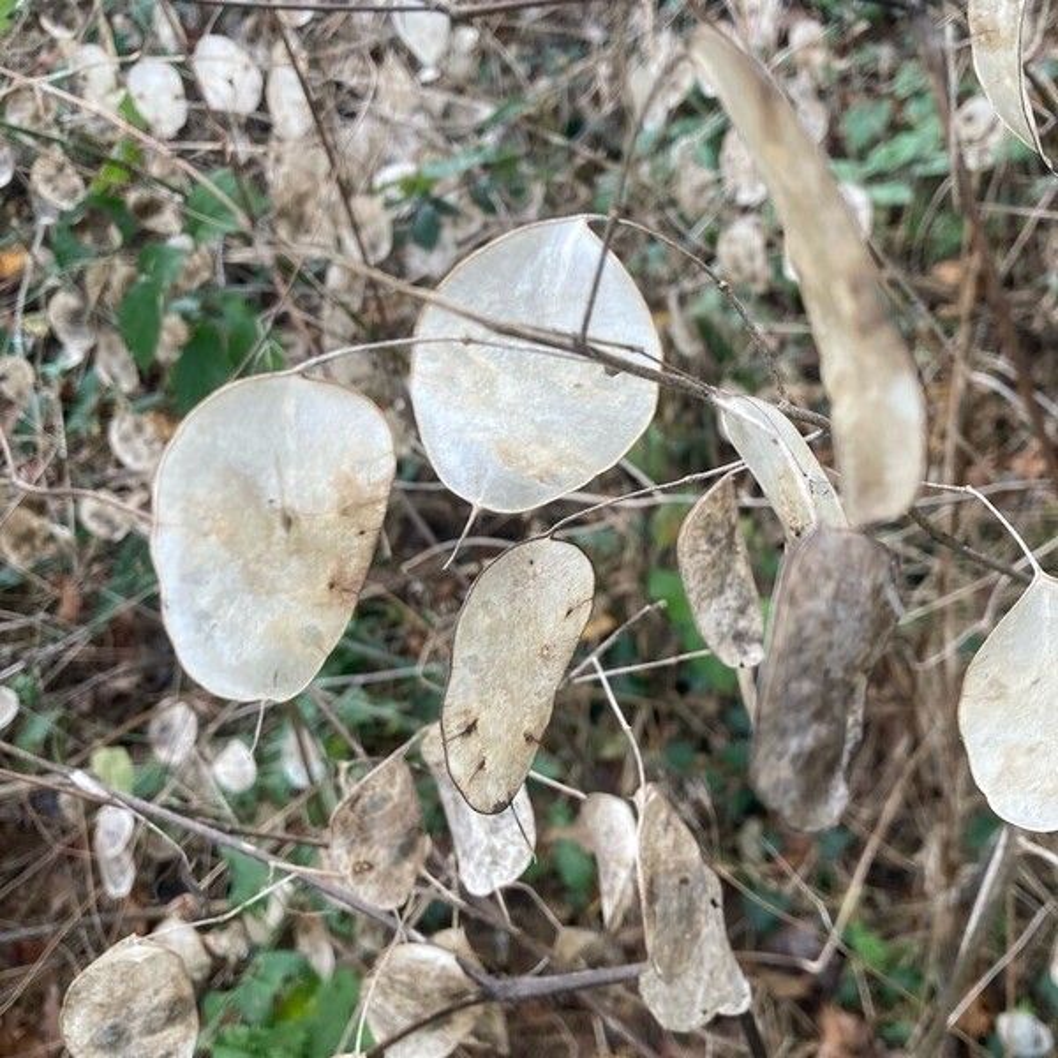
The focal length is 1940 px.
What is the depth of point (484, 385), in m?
0.246
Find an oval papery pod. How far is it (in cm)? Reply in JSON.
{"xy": [829, 290], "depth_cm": 18.3}
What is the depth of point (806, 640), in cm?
21.0
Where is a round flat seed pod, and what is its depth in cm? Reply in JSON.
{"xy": [268, 531], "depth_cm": 23.9}
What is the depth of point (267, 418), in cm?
23.8
